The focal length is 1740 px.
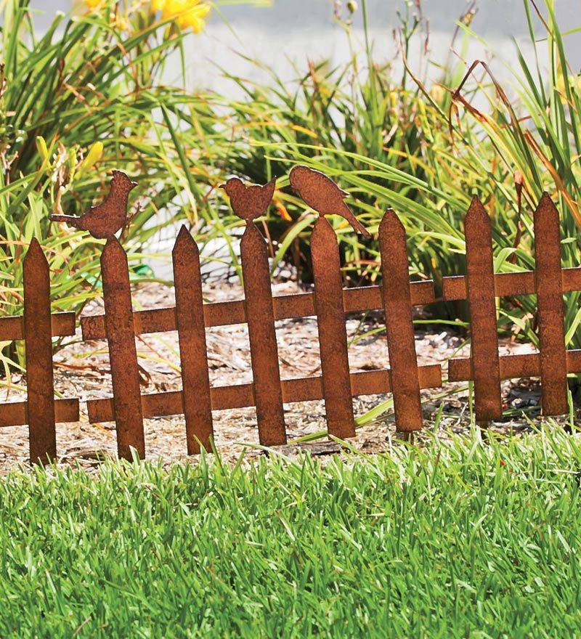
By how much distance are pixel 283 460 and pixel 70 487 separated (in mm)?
754

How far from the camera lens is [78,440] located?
645cm

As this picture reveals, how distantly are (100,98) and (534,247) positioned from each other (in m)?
3.34

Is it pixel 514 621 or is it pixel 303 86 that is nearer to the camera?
pixel 514 621

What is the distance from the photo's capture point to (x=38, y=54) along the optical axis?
8.00m

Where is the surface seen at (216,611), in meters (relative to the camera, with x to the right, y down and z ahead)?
(-0.15, 0.60, 3.59)

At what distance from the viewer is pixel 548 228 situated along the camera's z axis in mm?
5719

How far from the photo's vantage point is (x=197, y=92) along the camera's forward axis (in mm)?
9477

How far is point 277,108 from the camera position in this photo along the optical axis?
9.59m

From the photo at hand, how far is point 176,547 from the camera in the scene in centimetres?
416

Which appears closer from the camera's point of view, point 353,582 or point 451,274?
point 353,582

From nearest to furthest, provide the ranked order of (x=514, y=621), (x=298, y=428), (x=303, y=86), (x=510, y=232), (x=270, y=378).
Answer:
(x=514, y=621) < (x=270, y=378) < (x=298, y=428) < (x=510, y=232) < (x=303, y=86)

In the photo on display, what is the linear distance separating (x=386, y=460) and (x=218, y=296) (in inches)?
190

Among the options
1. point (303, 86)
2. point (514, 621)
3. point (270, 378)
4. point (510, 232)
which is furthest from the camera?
point (303, 86)

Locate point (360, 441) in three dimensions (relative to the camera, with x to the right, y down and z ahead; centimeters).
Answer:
(25, 44, 631)

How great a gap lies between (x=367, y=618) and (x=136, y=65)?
5.86 m

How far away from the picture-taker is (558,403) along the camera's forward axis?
5969 mm

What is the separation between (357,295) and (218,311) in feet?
1.49

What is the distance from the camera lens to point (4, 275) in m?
6.52

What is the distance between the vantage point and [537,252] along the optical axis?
5.78 meters

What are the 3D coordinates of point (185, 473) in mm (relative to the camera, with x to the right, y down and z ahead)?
(-303, 446, 5031)

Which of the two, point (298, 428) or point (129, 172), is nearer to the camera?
point (298, 428)

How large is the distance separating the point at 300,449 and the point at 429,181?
3.00m
